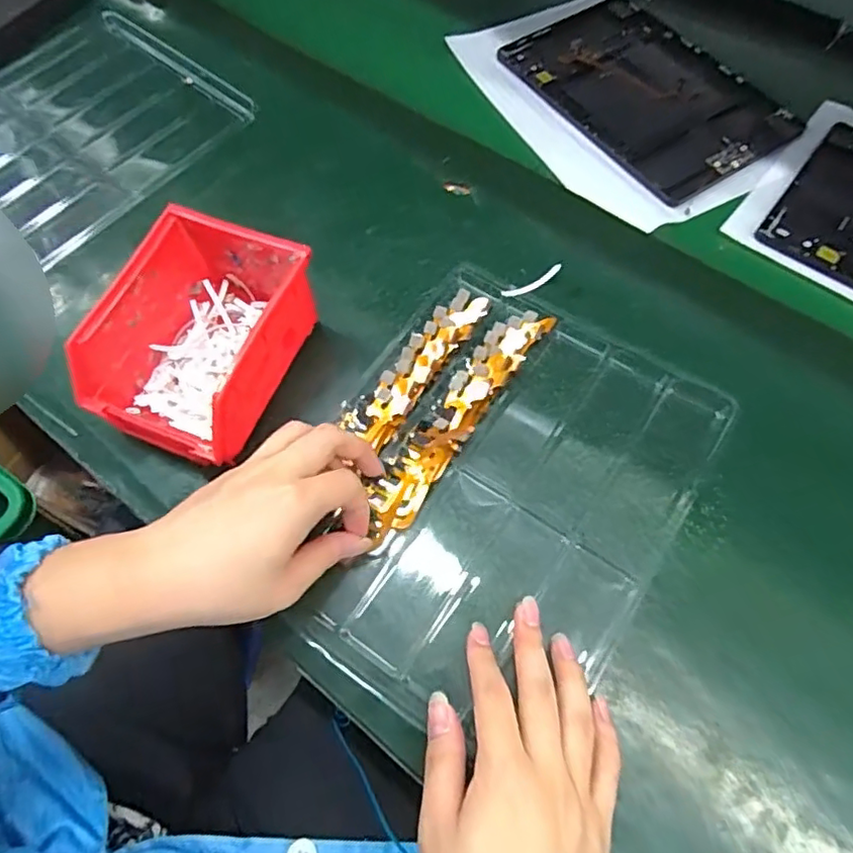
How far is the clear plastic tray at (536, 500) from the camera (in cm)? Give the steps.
Endpoints: (584, 324), (386, 710)
Actual span ~ 27.3 cm
Span in the image = sqrt((584 - 386)**2 + (710 - 324)**2) = 434 px
Focal length ~ 610 px
Distance = focal length * actual span / span in the image = 610 * 27.3 / 434 = 38.4 cm
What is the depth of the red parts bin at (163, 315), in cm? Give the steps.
Endpoints: (253, 229), (132, 436)
Actual span ~ 15.3 cm
Span in the image = sqrt((253 - 132)**2 + (436 - 229)**2) = 240 px
Distance = focal length * actual span / span in the image = 610 * 15.3 / 240 = 38.9 cm
